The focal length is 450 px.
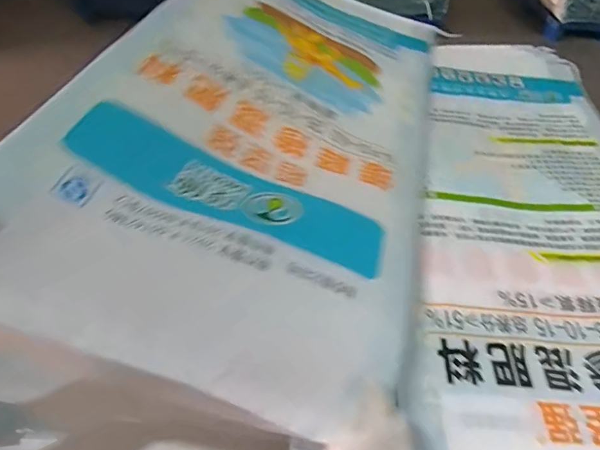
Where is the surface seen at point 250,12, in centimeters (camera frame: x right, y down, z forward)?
(-7.9, -34.6, 78.5)

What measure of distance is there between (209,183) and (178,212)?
6.1cm

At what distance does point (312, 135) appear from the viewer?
2.119 feet

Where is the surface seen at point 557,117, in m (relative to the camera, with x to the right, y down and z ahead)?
(0.476, -0.196, 0.829)

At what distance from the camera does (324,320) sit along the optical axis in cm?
45.3

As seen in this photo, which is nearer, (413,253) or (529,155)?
(413,253)

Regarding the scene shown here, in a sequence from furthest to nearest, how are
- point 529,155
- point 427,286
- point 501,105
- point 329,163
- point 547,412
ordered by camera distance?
point 501,105
point 529,155
point 329,163
point 427,286
point 547,412

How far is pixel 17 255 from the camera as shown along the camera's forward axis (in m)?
0.402

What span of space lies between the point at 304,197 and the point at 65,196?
0.831 feet

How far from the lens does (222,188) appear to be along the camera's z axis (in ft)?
1.728

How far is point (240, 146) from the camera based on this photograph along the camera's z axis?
57.9 cm

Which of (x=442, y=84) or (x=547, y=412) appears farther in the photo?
(x=442, y=84)

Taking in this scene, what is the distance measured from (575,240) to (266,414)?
0.513 m

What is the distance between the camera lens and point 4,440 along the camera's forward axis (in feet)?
1.666

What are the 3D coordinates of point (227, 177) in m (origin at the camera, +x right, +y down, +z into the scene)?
(-0.085, -0.055, 0.543)

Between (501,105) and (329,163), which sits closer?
(329,163)

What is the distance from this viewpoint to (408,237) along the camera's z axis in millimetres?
586

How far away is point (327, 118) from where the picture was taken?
0.680 metres

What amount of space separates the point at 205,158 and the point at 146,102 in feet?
0.326

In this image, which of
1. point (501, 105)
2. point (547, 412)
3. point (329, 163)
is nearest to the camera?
point (547, 412)

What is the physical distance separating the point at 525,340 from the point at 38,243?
52.8cm

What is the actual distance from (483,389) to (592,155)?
0.514 metres

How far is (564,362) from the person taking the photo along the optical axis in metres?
0.498
